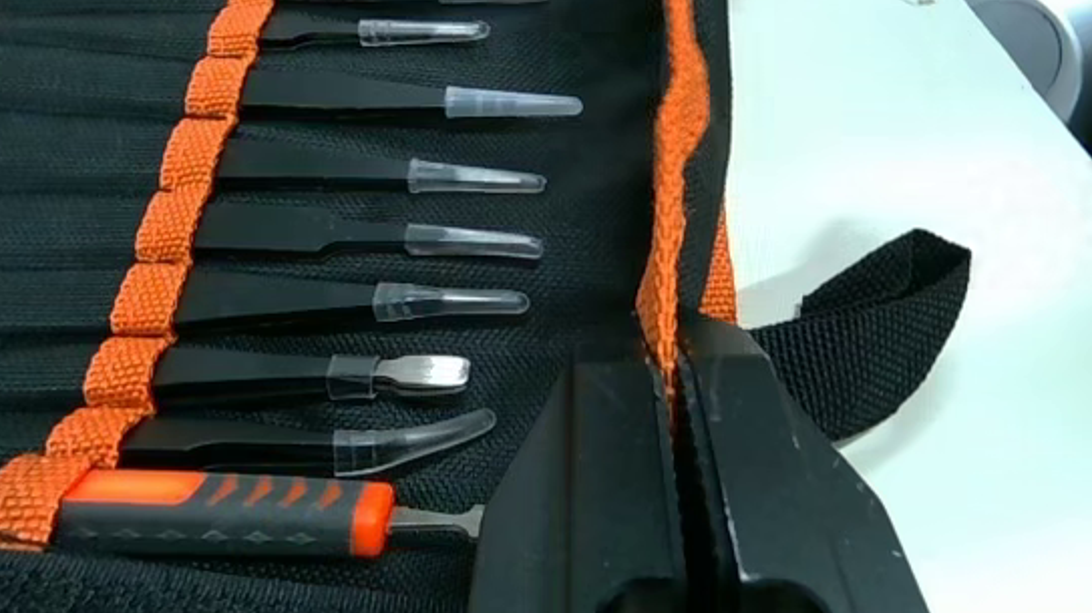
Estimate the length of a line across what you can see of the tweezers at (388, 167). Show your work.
True size ≈ 5.3 cm
Edge pixels: (220, 162), (531, 173)
Apparent size = √((531 - 220)² + (173 - 162)²) = 311 px
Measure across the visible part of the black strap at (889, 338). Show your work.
True size ≈ 2.0 cm
Edge pixels: (845, 270), (918, 383)
Apparent size = √((918 - 845)² + (383 - 270)²) = 135 px
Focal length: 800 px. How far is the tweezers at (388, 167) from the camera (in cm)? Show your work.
Distance = focal length × true size / apparent size = 800 × 5.3 / 311 = 13.6 cm
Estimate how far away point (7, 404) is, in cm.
11.1
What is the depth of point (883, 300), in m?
0.110
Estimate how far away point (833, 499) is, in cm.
6.4
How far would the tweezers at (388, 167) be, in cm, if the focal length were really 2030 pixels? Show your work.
Distance = focal length × true size / apparent size = 2030 × 5.3 / 311 = 34.6 cm
